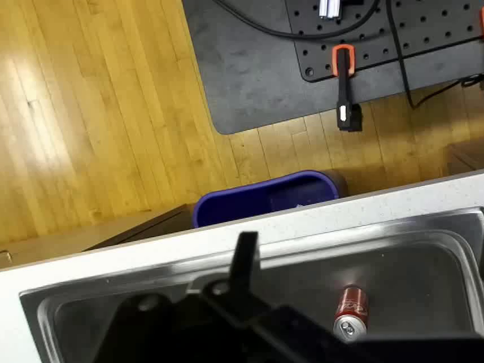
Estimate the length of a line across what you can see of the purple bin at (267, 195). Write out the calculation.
Real size ≈ 42.6 cm
Edges: (193, 211), (337, 181)
Apparent size = √((337 - 193)² + (211 - 181)²) = 147 px
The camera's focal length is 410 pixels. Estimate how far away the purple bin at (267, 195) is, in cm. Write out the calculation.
Distance from the camera = focal length · real size / apparent size = 410 · 42.6 / 147 = 118.8 cm
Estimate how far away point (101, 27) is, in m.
1.500
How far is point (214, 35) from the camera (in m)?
0.623
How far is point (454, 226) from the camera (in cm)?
57.9
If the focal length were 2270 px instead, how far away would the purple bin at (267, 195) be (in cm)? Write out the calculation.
Distance from the camera = focal length · real size / apparent size = 2270 · 42.6 / 147 = 657.8 cm
